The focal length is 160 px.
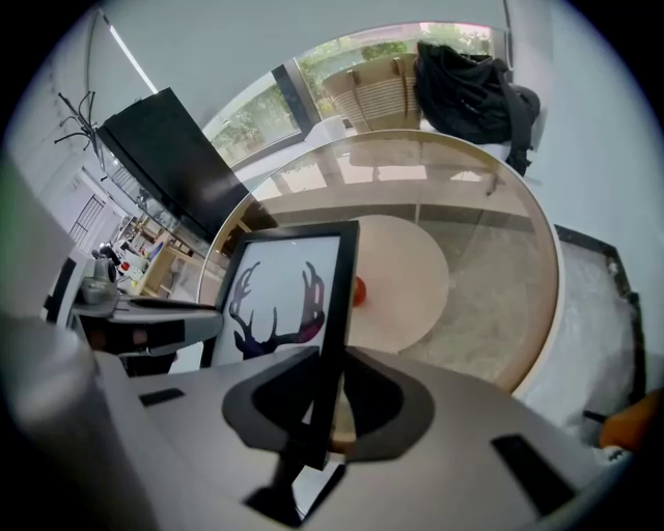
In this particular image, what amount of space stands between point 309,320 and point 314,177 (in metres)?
0.44

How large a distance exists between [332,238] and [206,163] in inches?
33.73

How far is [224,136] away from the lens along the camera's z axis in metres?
0.97

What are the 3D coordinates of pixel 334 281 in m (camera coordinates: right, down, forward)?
(0.001, 0.011, 0.124)

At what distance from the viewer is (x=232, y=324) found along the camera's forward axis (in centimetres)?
13.6

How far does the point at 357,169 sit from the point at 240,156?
1.41m

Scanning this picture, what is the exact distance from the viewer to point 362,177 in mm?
426

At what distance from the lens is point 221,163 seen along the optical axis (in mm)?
605

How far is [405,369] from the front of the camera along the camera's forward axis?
0.07m

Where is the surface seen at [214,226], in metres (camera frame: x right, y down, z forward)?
(-0.571, -0.195, 0.635)

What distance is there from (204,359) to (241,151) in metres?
1.68

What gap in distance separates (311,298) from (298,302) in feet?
0.04

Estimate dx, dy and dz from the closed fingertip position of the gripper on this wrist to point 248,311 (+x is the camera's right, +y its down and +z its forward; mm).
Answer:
(-74, -11, 29)

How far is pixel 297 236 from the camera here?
145 millimetres

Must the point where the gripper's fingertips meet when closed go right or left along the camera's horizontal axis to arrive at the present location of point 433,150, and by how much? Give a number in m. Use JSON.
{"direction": "right", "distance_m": 0.238}

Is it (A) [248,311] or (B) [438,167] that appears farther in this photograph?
(B) [438,167]

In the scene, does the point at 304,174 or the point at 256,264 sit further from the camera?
the point at 304,174

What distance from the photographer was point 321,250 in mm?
135

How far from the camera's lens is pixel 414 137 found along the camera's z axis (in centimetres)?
28.7

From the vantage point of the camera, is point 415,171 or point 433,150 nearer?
point 433,150

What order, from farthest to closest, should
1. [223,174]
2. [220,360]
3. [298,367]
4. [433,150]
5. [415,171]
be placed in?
[223,174] → [415,171] → [433,150] → [220,360] → [298,367]

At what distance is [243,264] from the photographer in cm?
15.3

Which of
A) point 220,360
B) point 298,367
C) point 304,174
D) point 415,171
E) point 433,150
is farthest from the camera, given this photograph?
point 304,174

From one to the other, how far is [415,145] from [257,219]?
0.46 m

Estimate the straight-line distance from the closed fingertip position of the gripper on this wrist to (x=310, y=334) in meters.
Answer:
0.01

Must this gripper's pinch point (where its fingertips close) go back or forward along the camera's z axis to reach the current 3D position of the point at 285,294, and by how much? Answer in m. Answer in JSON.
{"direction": "forward", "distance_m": 0.025}

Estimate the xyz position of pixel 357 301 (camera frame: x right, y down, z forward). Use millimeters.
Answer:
(53, 75, 338)
